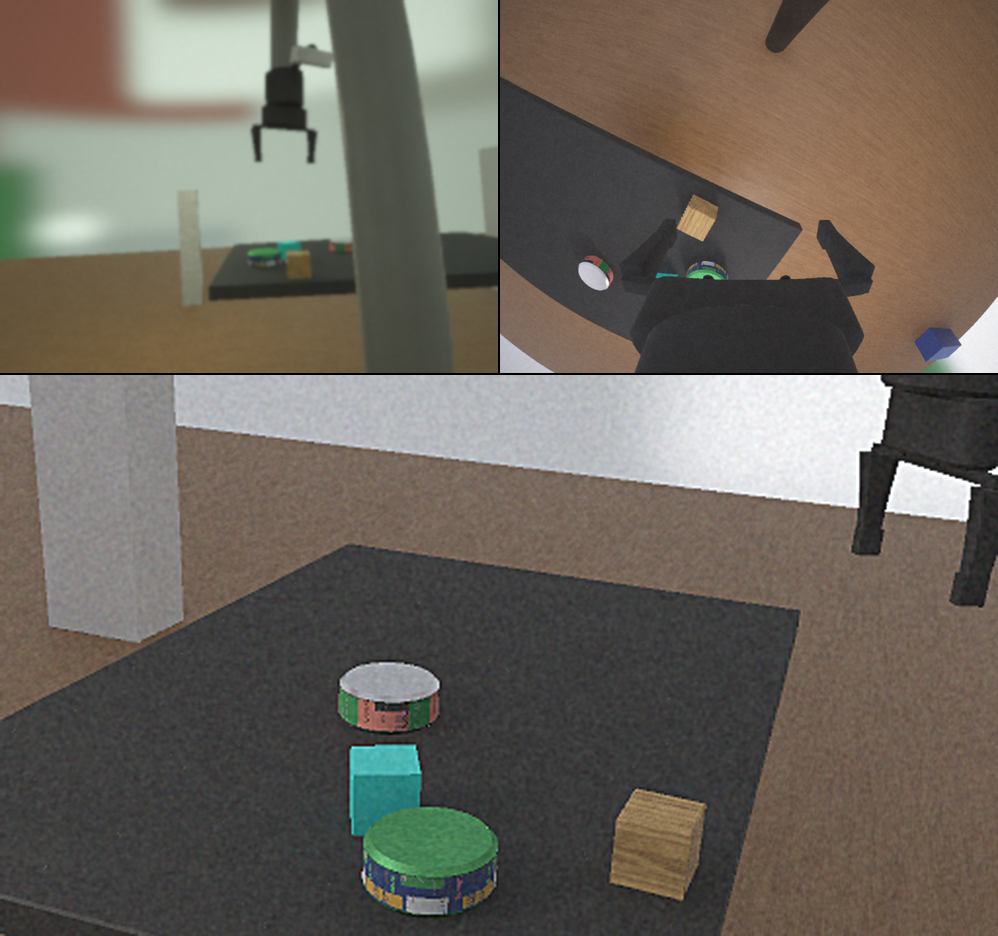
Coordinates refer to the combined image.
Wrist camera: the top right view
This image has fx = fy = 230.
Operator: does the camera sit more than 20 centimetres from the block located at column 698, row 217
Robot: Yes
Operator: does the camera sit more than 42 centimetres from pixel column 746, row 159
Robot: Yes
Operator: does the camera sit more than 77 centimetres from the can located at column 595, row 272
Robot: No
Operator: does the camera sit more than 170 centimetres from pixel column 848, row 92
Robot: No
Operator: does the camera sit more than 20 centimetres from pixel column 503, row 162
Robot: Yes
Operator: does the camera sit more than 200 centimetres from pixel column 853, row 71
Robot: No
